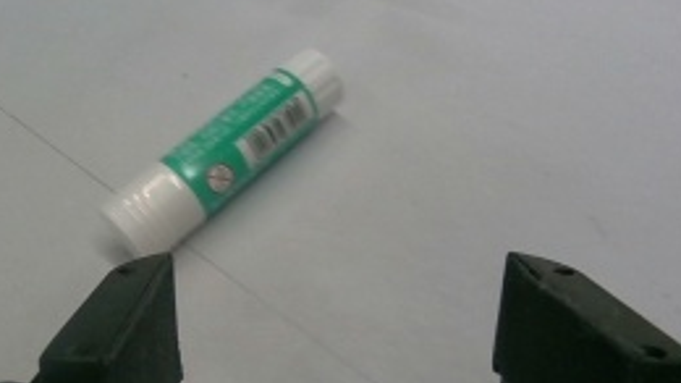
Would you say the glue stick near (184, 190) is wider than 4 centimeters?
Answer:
No
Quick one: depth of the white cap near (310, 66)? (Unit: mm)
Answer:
The camera is 202 millimeters from the white cap near (310, 66).
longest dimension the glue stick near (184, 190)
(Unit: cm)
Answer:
That's around 9.5 centimeters.
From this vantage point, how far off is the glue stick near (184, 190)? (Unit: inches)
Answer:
I'd estimate 7.2 inches.
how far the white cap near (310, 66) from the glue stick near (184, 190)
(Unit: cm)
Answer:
Looks like 6.5 centimeters.
